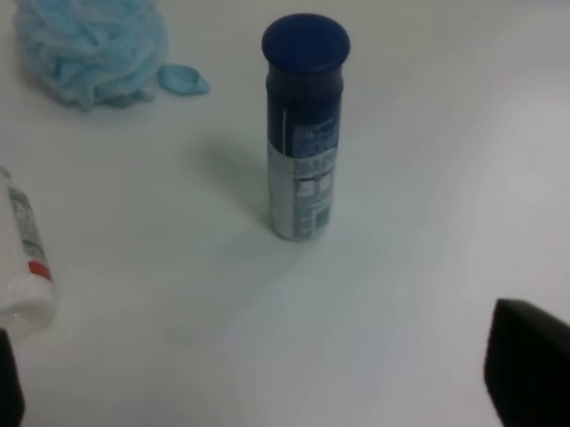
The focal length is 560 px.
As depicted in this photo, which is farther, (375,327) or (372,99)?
(372,99)

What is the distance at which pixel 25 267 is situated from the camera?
0.37 meters

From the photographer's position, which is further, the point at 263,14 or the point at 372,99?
the point at 263,14

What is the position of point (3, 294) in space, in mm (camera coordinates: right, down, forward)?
(-179, 52, 361)

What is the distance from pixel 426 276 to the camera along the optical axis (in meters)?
0.41

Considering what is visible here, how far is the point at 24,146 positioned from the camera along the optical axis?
0.49 m

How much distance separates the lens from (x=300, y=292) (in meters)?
0.41

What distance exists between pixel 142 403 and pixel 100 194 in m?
0.18

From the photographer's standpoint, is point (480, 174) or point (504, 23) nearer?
point (480, 174)

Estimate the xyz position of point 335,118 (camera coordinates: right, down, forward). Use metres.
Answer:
(0.030, -0.057, 0.335)

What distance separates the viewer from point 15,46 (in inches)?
22.34

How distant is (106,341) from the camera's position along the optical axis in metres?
0.39

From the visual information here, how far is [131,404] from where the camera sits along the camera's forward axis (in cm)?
36.3

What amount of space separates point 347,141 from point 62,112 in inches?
10.16

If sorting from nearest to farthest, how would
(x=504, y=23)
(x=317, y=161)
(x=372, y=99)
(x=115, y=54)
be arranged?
(x=317, y=161)
(x=115, y=54)
(x=372, y=99)
(x=504, y=23)

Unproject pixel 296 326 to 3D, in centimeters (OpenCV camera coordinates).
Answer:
(0.8, 7.9, 39.3)

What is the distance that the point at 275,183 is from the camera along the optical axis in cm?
38.4

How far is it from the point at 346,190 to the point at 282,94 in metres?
0.17

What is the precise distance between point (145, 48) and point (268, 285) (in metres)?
0.23

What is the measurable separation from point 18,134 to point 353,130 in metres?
0.29

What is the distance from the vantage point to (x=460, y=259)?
0.42 m

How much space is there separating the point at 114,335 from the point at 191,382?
2.58 inches

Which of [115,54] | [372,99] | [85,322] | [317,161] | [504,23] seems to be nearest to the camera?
[317,161]
